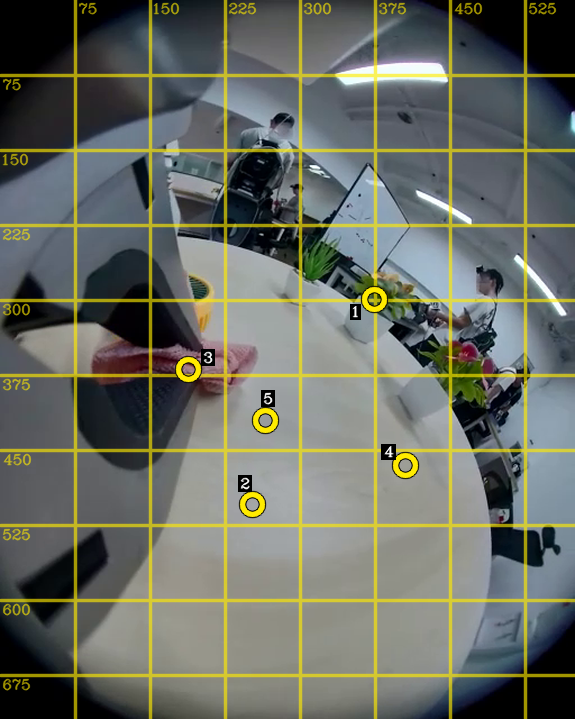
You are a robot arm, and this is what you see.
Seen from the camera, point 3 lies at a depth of 9.5 centimetres.
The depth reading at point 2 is 8.4 centimetres.
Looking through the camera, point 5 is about 12.7 centimetres away.
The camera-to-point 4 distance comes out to 16.2 centimetres.
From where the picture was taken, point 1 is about 29.3 centimetres away.
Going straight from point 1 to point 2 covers 35.1 centimetres.
